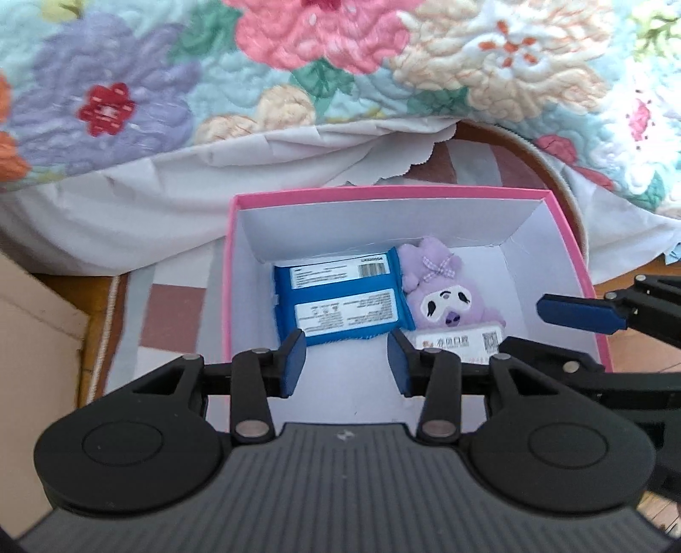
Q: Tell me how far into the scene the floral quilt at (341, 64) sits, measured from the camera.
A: 21.5 centimeters
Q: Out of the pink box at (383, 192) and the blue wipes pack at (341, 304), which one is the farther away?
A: The blue wipes pack
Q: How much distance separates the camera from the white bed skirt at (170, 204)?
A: 25.6 centimeters
